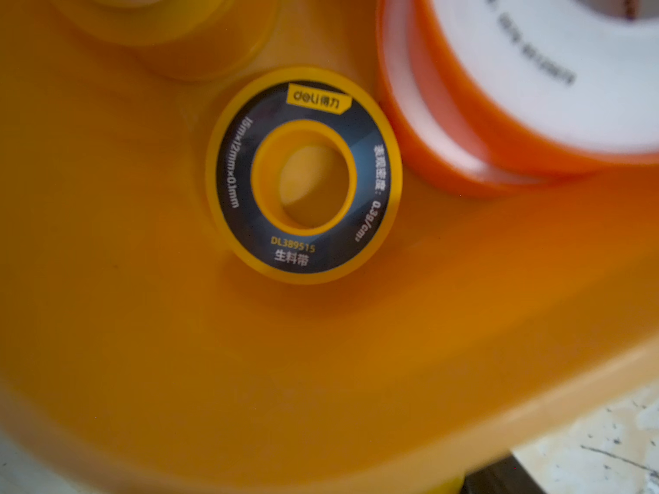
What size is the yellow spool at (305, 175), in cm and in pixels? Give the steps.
Actual size ~ 5.3 cm
Opposite edges: (206, 175), (401, 175)
Size in the image = 401 - 206 = 195 px
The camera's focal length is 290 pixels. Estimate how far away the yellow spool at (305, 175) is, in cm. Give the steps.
Distance = focal length * actual size / size in the image = 290 * 5.3 / 195 = 7.9 cm
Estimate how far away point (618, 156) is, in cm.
4.5
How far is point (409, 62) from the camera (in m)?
0.062
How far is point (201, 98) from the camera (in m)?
0.092
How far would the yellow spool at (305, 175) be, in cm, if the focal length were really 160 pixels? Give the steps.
Distance = focal length * actual size / size in the image = 160 * 5.3 / 195 = 4.3 cm
